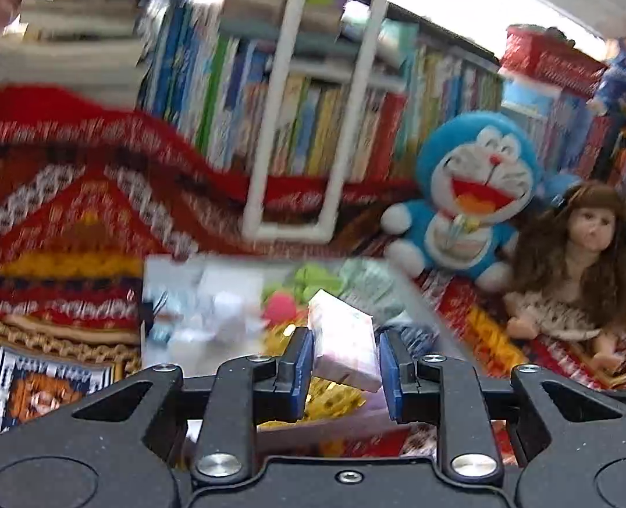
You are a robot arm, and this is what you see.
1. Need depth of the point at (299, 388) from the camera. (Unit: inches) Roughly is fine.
4in or so.
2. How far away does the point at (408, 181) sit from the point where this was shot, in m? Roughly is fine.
Maybe 0.63m.
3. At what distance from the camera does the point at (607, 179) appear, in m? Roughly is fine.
About 0.75m from the camera.
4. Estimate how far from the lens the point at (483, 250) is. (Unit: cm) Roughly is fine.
Around 58cm.
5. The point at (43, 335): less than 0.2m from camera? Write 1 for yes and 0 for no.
0
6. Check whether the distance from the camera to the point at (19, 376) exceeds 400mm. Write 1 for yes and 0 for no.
0
